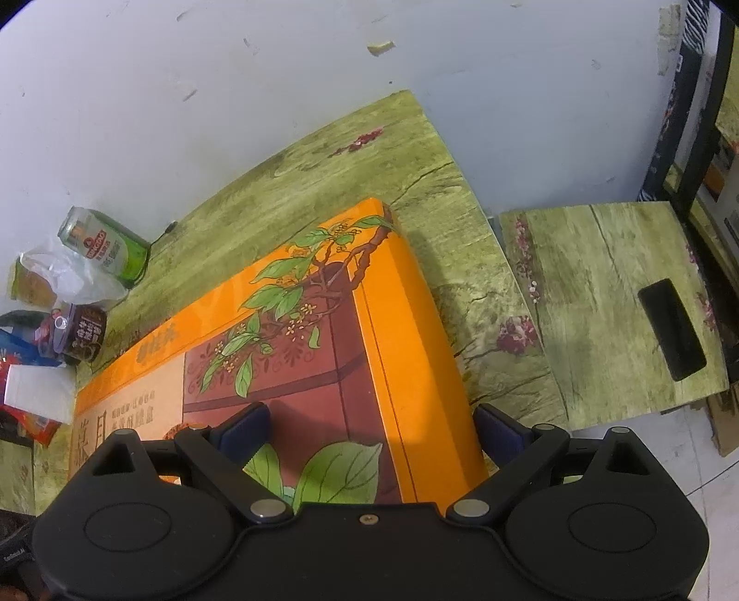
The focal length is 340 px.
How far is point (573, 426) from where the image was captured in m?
0.428

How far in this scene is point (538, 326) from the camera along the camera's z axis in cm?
50.0

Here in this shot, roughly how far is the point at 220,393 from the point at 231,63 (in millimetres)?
352

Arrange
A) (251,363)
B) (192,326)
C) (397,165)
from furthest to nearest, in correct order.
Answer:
(397,165) → (192,326) → (251,363)

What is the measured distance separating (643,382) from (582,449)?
18.62 inches

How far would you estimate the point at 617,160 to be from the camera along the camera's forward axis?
47.1cm

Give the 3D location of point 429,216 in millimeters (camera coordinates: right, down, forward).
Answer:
(47, -87, 267)

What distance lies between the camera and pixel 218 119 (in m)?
0.338

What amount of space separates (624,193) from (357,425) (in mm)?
763

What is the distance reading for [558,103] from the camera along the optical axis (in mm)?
374

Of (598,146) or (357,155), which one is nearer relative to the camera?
(357,155)

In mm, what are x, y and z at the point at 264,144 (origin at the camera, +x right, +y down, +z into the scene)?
(-139, -233, 391)

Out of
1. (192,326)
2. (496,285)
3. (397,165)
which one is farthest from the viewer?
(397,165)

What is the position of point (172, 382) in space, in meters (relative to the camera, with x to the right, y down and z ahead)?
(-0.120, 0.035, 0.182)

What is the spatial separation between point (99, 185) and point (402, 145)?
1.394ft

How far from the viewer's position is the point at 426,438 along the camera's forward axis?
0.347ft

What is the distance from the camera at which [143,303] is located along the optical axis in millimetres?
426

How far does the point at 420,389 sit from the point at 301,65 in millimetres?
376

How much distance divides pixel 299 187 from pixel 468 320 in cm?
24.2

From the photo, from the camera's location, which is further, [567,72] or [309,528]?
[567,72]

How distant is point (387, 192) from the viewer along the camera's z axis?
0.295 meters

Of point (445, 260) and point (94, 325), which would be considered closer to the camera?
point (445, 260)

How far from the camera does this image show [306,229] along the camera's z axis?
0.321 metres
